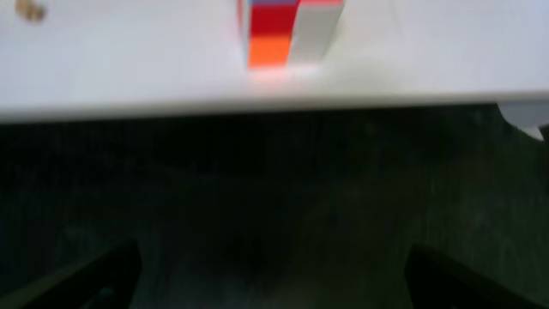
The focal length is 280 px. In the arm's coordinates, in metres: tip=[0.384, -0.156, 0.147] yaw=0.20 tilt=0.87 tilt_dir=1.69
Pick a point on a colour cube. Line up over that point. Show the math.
Colour cube: at (292, 30)
Spot straight below the gripper: (257, 256)
Error right in the image ≈ 0.009 m
Error up in the image ≈ 0.122 m
Image right, in the arm's axes = (cos(yaw), sin(yaw)) = (cos(0.20), sin(0.20)) = (0.980, 0.199)
Image up, in the arm's axes = (-sin(yaw), cos(yaw)) = (-0.199, 0.980)
Move = error right · image right + error up · image up = 0.009 · (0.980, 0.199) + 0.122 · (-0.199, 0.980) = (-0.015, 0.121) m
Goal = tip + move = (0.384, -0.156) + (-0.015, 0.121) = (0.369, -0.035) m
Length of the move = √((-0.015)² + 0.121²) = 0.122 m
Lined up already (within 0.02 m)? 0.122 ≥ 0.02, so no
